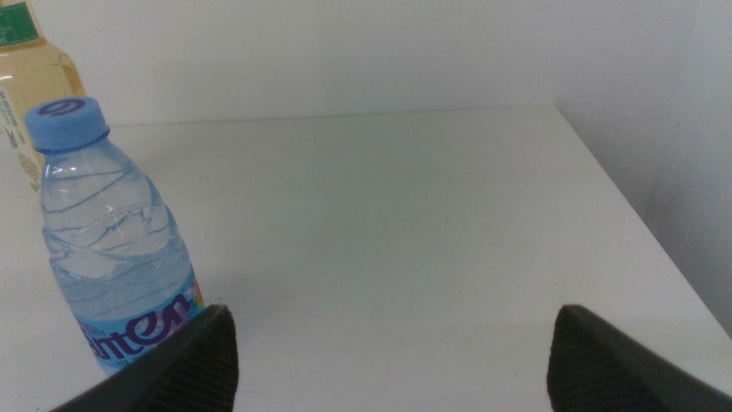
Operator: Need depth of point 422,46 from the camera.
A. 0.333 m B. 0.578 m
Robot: B
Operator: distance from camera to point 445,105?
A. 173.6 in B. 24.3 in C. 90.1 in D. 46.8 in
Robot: B
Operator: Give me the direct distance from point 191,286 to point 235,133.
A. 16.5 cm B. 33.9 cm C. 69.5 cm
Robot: B
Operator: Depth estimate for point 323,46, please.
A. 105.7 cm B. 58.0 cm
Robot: B
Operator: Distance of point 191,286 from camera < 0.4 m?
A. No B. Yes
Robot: B
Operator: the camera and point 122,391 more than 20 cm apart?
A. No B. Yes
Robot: A
